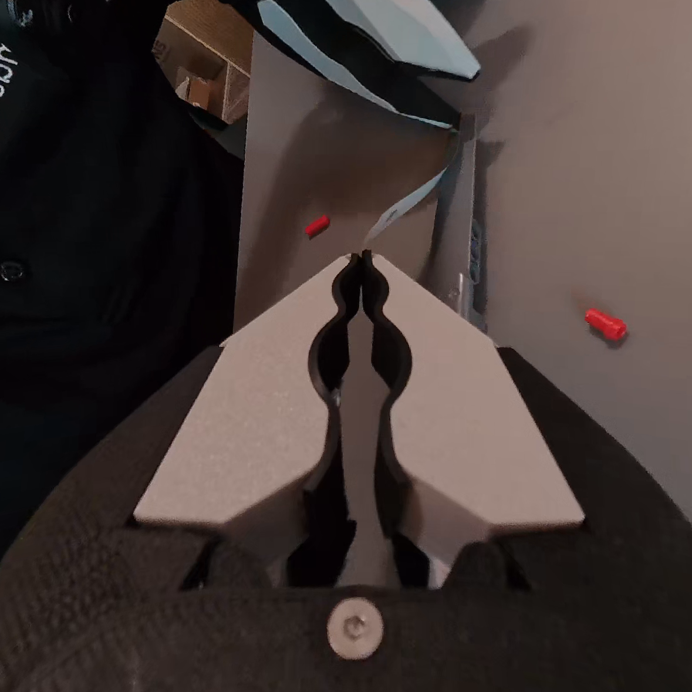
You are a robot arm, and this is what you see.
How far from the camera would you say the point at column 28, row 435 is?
0.319 m.
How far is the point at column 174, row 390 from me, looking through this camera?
0.087 m.
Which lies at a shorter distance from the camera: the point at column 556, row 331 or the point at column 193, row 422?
The point at column 193, row 422.
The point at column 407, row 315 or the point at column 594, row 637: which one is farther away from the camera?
The point at column 407, row 315.
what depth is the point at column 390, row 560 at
0.166 m.
